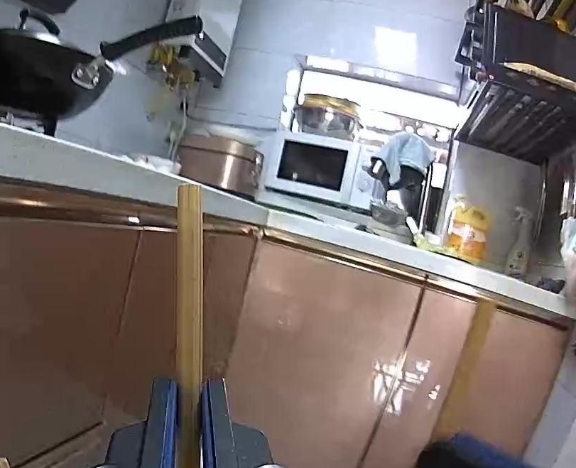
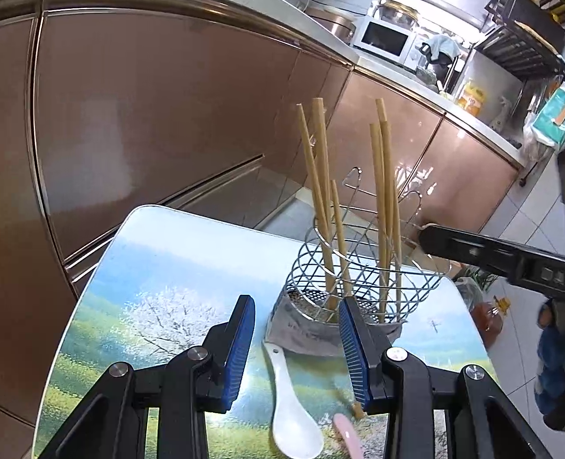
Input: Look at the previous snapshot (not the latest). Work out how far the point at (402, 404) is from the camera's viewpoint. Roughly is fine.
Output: The point at (402, 404) is at a depth of 1.1 metres.
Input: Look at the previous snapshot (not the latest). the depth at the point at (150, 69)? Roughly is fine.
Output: From the lens, the point at (150, 69) is about 1.4 metres away.
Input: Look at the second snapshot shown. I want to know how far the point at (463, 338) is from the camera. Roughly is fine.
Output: The distance between the lens and the point at (463, 338) is 0.3 metres.
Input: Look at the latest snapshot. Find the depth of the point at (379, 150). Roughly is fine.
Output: The range from the camera to the point at (379, 150) is 0.2 metres.
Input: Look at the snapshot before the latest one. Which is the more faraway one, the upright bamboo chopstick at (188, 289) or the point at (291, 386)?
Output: Comparing the upright bamboo chopstick at (188, 289) with the point at (291, 386), the object at greater depth is the point at (291, 386).
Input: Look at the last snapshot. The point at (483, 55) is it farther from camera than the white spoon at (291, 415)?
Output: yes
